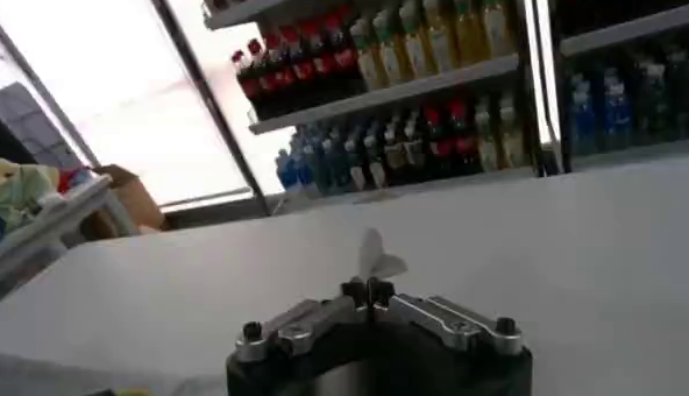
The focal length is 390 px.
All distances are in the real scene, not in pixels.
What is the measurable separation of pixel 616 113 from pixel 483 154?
345 mm

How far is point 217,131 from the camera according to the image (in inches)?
91.51

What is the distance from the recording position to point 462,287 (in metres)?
0.303

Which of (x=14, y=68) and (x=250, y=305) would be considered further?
(x=14, y=68)

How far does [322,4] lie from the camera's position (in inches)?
55.16

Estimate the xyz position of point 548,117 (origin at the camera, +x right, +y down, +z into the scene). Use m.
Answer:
(0.530, -0.209, 0.983)

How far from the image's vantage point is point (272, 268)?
1.402 ft

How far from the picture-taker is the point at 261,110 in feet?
4.494

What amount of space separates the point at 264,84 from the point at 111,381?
107.5 cm

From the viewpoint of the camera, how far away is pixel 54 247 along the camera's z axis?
1.500 m

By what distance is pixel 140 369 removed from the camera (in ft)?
1.193

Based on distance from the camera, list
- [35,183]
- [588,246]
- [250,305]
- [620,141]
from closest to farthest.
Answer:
[588,246], [250,305], [620,141], [35,183]

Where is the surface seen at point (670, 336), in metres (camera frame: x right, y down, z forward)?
(0.190, 0.080, 0.213)

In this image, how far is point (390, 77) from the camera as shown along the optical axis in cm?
114.4

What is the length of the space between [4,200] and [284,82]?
0.852 meters

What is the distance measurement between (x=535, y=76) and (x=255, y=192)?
1.803 metres

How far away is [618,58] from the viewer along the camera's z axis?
106.5 cm

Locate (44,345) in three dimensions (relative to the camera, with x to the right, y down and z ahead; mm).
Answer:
(-363, 178, 470)

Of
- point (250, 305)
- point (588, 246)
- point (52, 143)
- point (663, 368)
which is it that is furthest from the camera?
point (52, 143)

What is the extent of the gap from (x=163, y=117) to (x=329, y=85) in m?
1.574

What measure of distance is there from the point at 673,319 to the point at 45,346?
617 mm

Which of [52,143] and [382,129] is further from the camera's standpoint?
[52,143]

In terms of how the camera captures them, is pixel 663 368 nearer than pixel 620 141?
Yes
